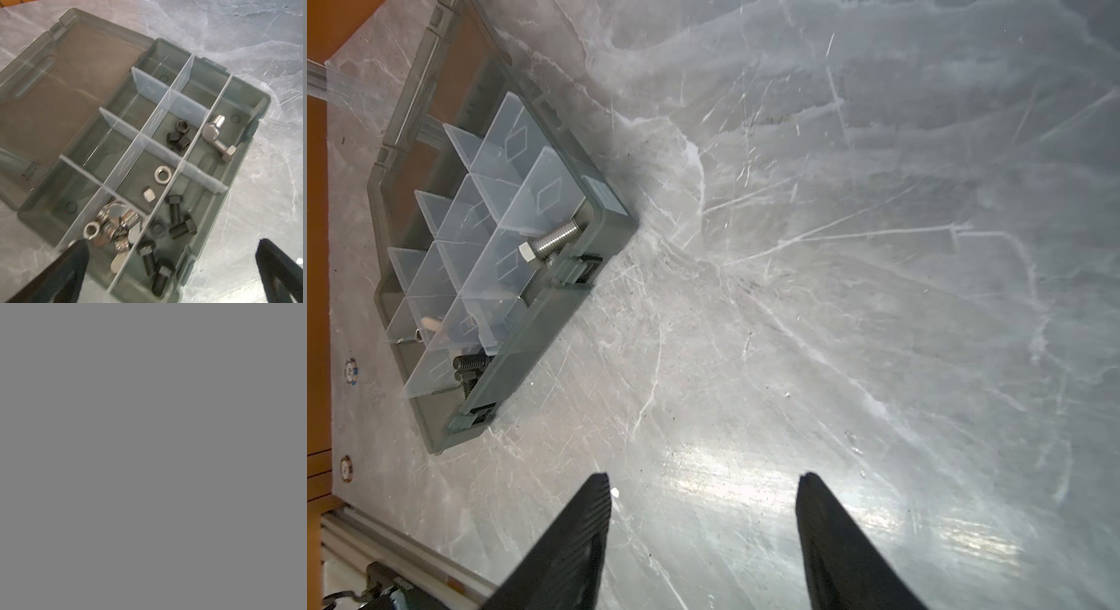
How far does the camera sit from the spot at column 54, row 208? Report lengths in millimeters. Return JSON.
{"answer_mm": 259}

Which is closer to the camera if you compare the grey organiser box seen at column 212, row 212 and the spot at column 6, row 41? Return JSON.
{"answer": "grey organiser box seen at column 212, row 212"}

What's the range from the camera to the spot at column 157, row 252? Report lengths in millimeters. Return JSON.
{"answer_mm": 232}

